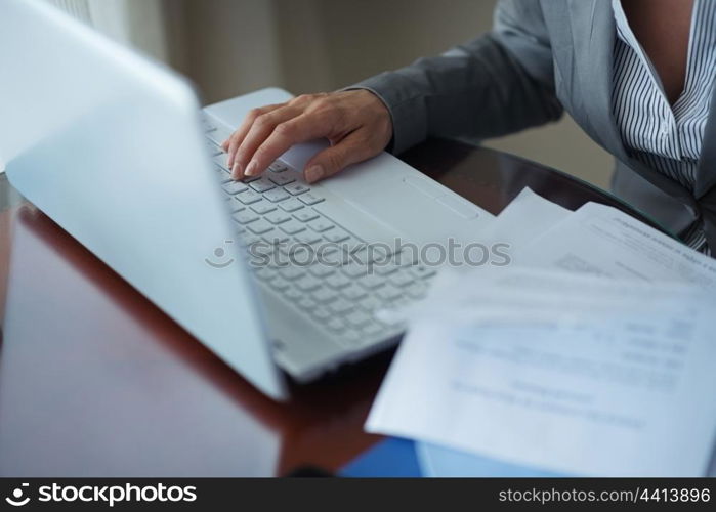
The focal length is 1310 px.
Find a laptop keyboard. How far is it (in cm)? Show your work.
Position in the image: (318, 255)
Opposite edges: (207, 134), (402, 329)
Apparent span = √((402 - 207)² + (329 - 134)²) = 276 px
Real span ≈ 27.0 cm
Depth = focal length × real span / apparent span = 1310 × 27.0 / 276 = 128.2 cm
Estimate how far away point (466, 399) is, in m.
1.119
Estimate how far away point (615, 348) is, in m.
1.119
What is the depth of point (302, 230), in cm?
133.6
